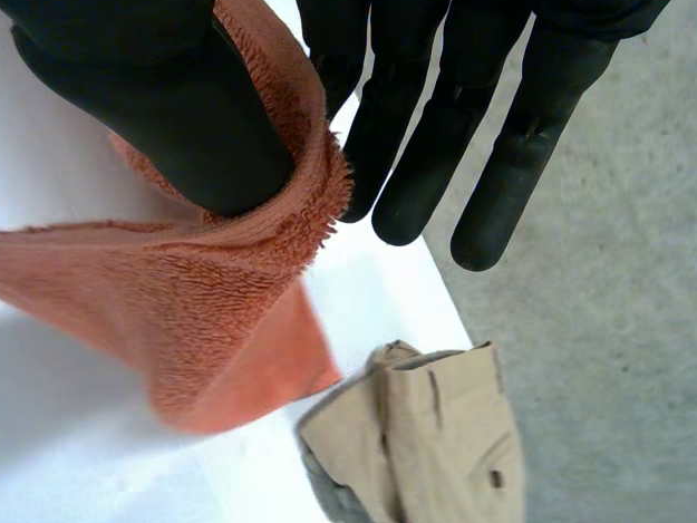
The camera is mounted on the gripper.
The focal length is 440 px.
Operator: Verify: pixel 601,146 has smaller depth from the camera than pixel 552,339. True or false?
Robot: True.
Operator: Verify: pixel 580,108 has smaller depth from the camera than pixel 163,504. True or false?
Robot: False.
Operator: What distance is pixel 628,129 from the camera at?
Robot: 0.588 metres.
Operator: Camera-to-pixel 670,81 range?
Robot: 0.554 metres.
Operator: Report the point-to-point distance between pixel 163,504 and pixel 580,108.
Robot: 0.664 metres.
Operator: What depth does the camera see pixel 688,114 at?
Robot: 0.553 metres.
